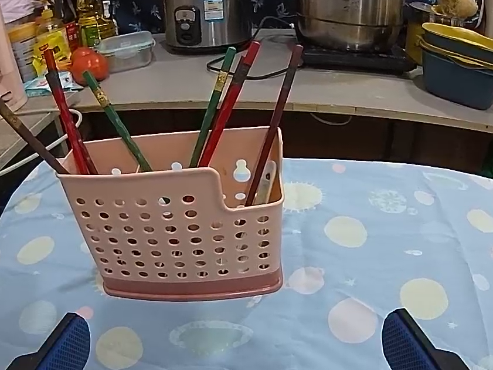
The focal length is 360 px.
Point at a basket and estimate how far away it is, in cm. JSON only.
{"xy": [164, 235], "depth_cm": 29.8}
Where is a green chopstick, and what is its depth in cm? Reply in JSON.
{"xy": [229, 55], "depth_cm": 27.5}
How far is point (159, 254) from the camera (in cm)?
31.4
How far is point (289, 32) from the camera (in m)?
1.09
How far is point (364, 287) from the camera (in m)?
0.34
